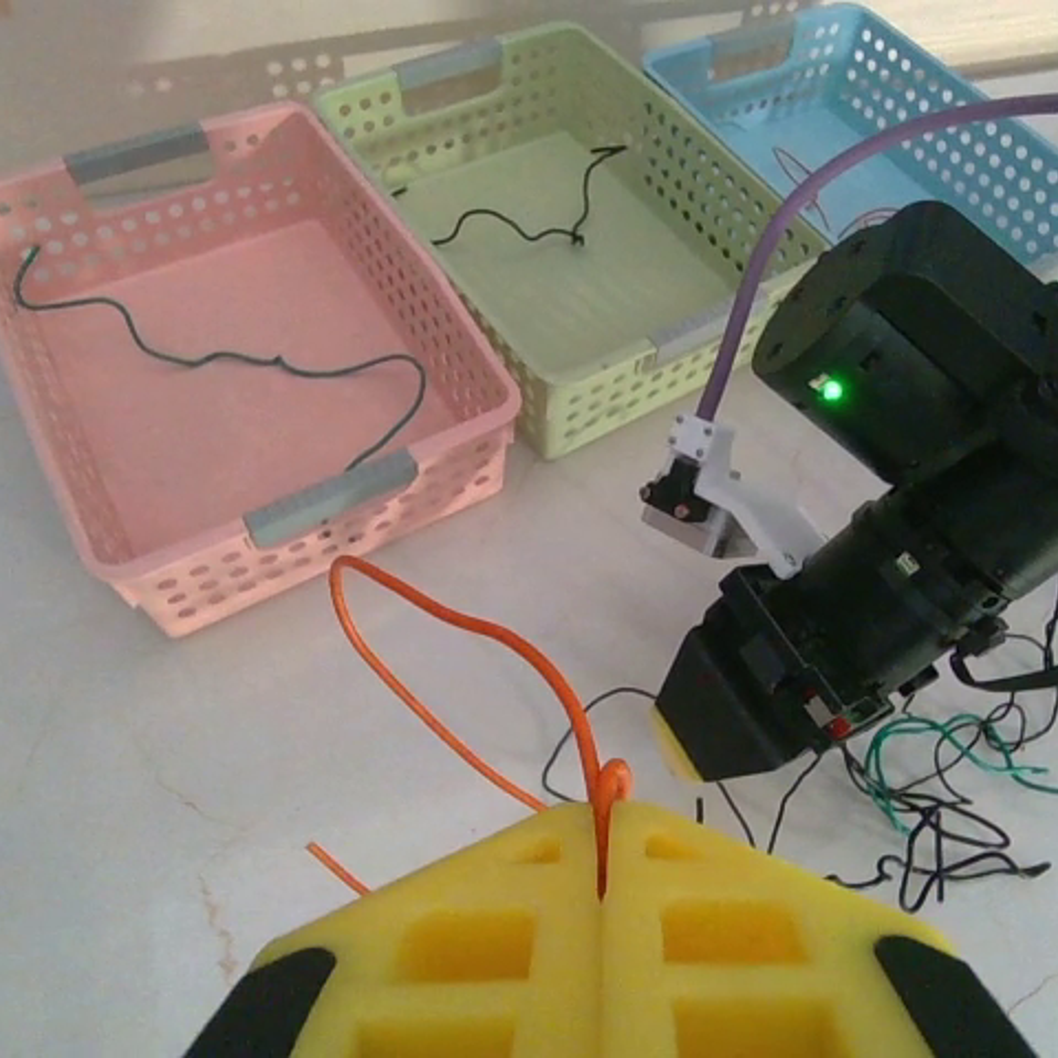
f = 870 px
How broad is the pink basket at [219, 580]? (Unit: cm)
I'd say 21.6 cm.
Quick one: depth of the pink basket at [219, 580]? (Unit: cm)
It's 40.7 cm away.
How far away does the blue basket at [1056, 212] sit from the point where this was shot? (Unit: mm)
Its depth is about 593 mm.
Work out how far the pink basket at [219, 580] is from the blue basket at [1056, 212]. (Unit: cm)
approx 58.3 cm
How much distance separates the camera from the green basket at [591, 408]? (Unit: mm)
Estimated at 483 mm.
